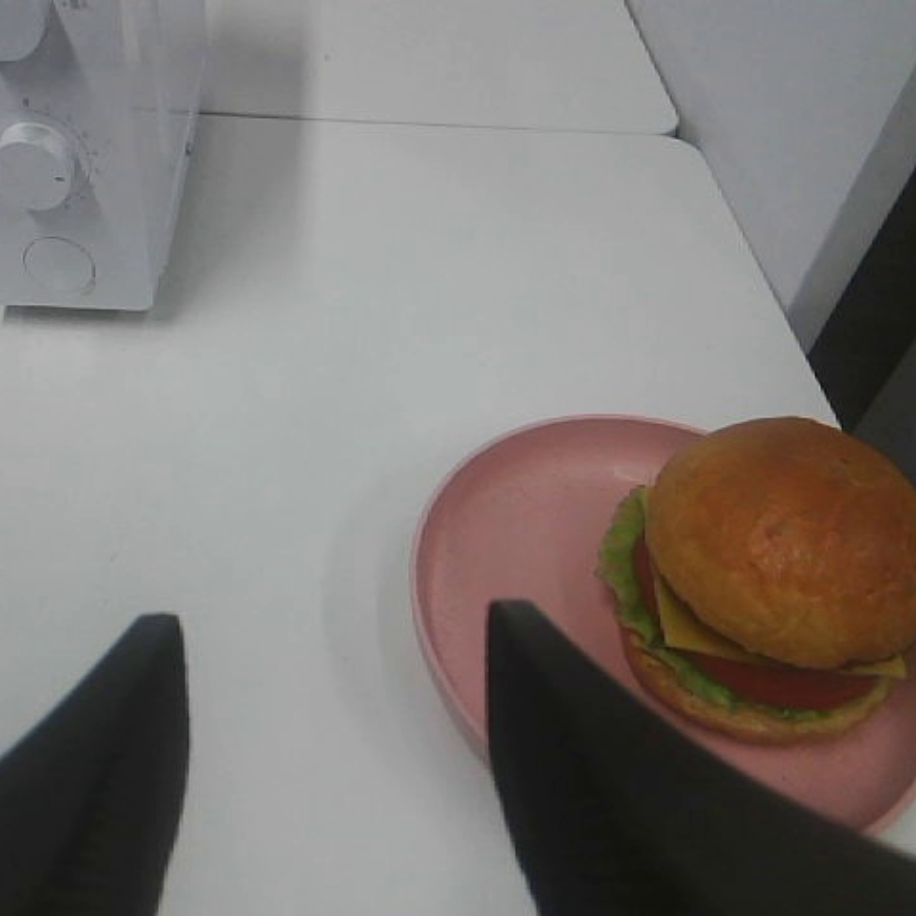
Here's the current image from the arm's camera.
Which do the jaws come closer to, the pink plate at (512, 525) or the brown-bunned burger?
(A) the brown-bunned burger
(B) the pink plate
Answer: A
